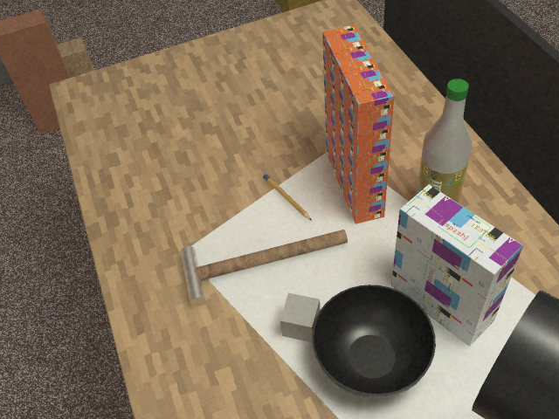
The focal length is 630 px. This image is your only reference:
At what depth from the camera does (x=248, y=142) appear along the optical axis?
4.283ft

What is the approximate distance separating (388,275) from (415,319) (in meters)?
0.120

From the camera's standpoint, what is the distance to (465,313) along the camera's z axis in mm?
930

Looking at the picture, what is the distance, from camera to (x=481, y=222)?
0.872 meters

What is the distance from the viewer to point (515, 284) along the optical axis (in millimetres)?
1045

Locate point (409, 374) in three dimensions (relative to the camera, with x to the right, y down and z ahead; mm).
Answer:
(195, 248, 942)

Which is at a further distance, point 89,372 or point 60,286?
point 60,286

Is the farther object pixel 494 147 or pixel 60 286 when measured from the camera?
pixel 60 286

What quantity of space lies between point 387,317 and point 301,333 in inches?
5.51

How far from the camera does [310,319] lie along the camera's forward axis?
0.975 metres

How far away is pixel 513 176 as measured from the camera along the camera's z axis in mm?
1191

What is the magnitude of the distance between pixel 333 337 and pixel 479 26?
76.0 centimetres

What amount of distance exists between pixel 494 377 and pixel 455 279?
0.583m

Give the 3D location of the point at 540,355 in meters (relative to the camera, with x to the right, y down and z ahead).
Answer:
(0.134, 0.075, 0.323)

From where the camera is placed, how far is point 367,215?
1136 millimetres

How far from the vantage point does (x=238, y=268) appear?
108.9 centimetres

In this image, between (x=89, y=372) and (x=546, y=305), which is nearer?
(x=546, y=305)

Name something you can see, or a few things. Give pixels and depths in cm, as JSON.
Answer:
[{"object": "bottle", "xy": [447, 146], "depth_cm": 97.4}, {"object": "cube", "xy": [299, 317], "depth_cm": 97.9}, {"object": "bowl", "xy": [373, 341], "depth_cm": 99.5}, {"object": "hammer", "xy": [248, 261], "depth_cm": 108.8}]
